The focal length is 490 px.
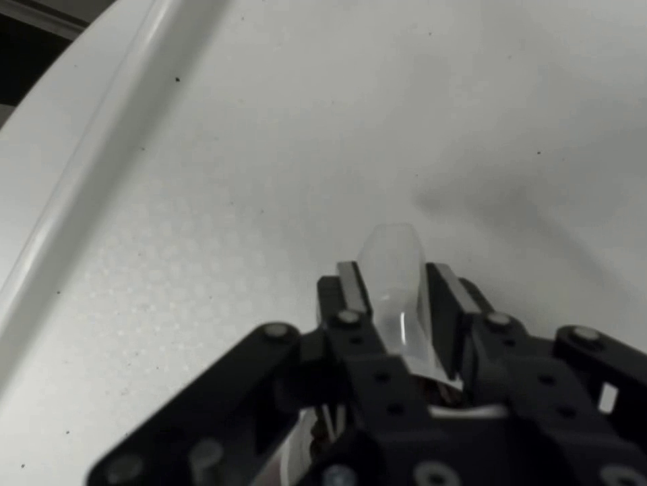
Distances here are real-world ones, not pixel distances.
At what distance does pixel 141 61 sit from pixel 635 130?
0.731 ft

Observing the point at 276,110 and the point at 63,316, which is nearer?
the point at 276,110

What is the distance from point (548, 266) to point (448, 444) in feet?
0.59

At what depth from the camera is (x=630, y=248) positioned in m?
0.23

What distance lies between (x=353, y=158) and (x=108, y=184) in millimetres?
128

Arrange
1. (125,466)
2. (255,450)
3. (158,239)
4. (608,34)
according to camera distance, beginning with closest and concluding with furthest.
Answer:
(125,466) → (255,450) → (608,34) → (158,239)

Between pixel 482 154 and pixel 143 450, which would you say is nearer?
pixel 143 450

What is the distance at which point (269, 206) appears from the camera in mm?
250

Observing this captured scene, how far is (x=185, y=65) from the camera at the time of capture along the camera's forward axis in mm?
242

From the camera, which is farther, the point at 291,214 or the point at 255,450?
the point at 291,214

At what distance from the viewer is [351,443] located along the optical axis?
0.09 m

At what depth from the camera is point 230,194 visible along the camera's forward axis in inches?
9.92

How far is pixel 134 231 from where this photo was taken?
10.31 inches

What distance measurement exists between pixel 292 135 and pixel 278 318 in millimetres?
94

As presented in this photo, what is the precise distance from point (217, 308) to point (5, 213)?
13.7 centimetres

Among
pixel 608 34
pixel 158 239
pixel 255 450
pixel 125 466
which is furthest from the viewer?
pixel 158 239

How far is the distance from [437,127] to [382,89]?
32 millimetres

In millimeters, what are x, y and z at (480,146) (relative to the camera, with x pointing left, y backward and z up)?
(-73, -233, 45)

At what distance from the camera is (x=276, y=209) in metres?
0.25

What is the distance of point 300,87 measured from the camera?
0.24 m

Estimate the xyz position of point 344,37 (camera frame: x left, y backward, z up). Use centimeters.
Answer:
(-0.9, -23.3, 9.7)

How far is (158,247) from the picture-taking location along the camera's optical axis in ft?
0.86

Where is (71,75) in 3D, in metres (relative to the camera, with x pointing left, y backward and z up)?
(0.135, -0.258, 0.090)
